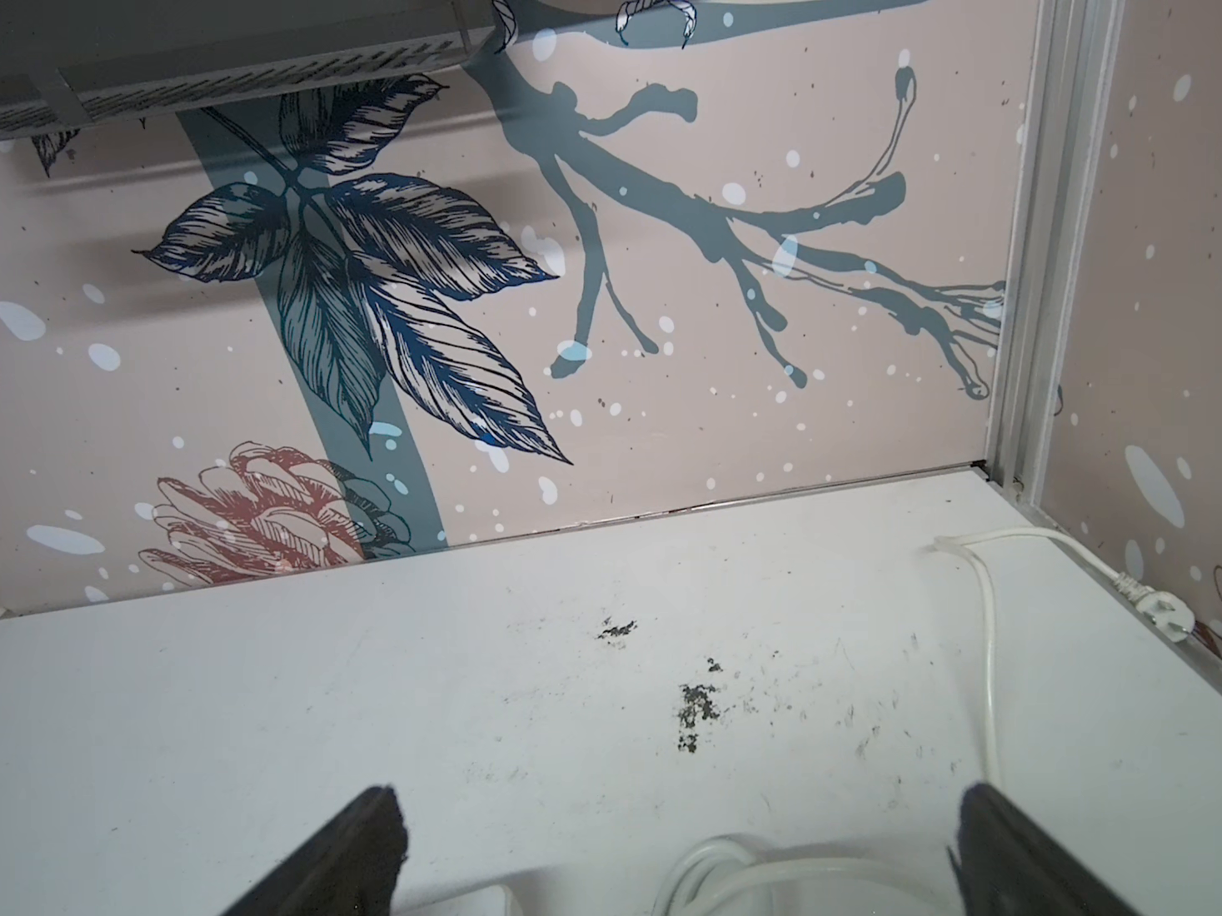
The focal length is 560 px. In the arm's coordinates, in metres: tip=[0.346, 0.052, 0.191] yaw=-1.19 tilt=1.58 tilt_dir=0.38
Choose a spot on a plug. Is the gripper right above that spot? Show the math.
Plug: pixel (1167, 612)
Where the gripper would land: below the image
Error right in the image ≈ 0.316 m
Error up in the image ≈ 0.241 m
Image right, in the arm's axes = (cos(yaw), sin(yaw)) = (cos(-1.19), sin(-1.19)) = (0.372, -0.928)
Image up, in the arm's axes = (-sin(yaw), cos(yaw)) = (0.928, 0.372)
Move = error right × image right + error up × image up = 0.316 × (0.372, -0.928) + 0.241 × (0.928, 0.372) = (0.341, -0.204) m
Target = tip + move = (0.346, 0.052) + (0.341, -0.204) = (0.687, -0.152) m
Length of the move = √(0.341² + (-0.204)²) = 0.397 m
Lined up (within 0.02 m)? 0.397 ≥ 0.02, so no
